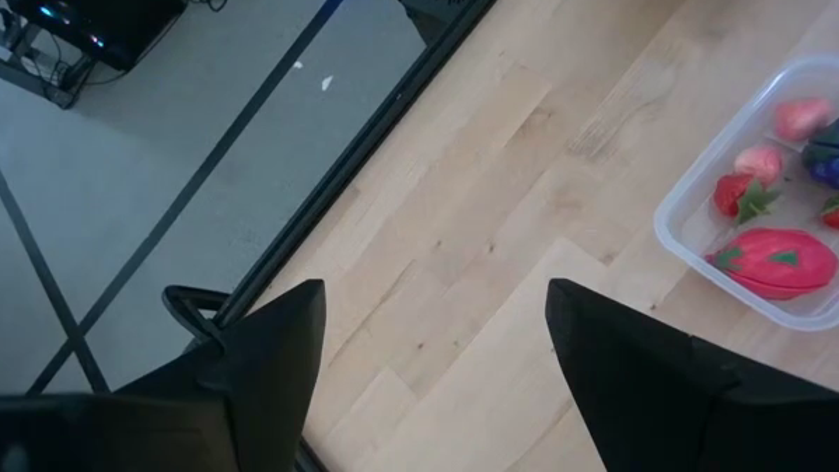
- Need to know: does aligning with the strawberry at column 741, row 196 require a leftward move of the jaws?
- No
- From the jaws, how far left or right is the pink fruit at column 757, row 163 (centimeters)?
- 25.2 centimeters to the right, approximately.
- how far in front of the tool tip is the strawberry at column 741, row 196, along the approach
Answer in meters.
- Roughly 0.216 meters ahead of the tips.
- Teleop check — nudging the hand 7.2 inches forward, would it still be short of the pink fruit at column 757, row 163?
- Yes
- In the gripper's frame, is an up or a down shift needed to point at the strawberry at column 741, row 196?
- It's down in the gripper's frame.
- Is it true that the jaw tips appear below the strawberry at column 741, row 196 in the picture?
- Yes.
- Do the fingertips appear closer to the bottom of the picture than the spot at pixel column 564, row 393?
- No.
